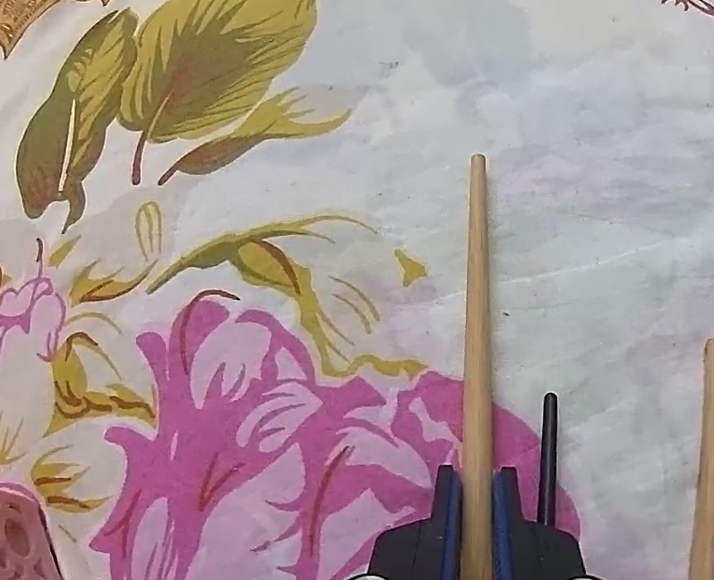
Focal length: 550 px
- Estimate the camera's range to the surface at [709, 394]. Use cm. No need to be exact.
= 12
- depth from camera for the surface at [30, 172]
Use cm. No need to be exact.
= 18
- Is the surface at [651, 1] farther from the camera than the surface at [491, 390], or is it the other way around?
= surface at [651, 1]
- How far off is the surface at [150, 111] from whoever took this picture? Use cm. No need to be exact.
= 19
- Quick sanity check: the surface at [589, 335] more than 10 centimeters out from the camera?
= yes
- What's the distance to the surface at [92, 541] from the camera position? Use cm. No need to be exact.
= 12
